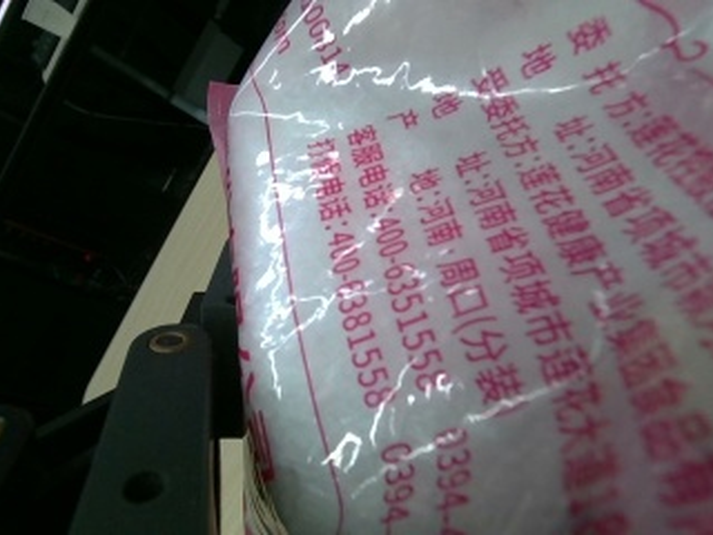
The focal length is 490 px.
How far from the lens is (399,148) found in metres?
0.082

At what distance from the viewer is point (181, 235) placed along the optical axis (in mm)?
472

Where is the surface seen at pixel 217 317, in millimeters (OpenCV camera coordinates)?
(-26, 9, 87)

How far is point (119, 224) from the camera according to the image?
67.21 inches

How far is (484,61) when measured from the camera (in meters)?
0.083

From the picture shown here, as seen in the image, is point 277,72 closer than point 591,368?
No

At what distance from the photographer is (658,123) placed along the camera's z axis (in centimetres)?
7.4

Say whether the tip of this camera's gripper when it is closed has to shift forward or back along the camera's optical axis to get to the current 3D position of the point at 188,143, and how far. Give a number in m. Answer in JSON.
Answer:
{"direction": "forward", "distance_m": 1.782}

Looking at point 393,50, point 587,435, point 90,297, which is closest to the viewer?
point 587,435

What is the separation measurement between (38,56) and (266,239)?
6.450 ft

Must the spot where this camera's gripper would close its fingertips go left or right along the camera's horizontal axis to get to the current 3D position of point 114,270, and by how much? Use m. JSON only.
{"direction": "left", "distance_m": 0.929}

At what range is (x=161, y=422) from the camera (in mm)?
58

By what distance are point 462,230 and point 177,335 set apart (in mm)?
49

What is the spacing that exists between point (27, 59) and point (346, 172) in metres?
2.068

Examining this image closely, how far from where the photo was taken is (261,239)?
0.082 metres

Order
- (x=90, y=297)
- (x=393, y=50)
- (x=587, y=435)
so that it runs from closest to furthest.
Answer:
(x=587, y=435)
(x=393, y=50)
(x=90, y=297)

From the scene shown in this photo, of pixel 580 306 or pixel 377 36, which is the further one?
pixel 377 36

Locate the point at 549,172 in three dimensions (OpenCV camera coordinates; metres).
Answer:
(0.028, -0.014, 0.075)

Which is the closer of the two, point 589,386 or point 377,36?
point 589,386

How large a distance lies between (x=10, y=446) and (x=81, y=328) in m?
1.716

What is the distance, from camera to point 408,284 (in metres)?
0.070

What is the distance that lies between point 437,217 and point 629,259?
26 millimetres

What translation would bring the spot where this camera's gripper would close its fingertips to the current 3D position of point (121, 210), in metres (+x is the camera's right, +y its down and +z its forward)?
(-0.850, -0.202, 1.576)

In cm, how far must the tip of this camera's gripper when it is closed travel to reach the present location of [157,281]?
41.7

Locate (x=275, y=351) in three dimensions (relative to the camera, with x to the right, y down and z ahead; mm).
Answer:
(-13, 13, 73)

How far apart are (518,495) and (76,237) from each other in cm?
191.4

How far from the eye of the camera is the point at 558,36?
8.0cm
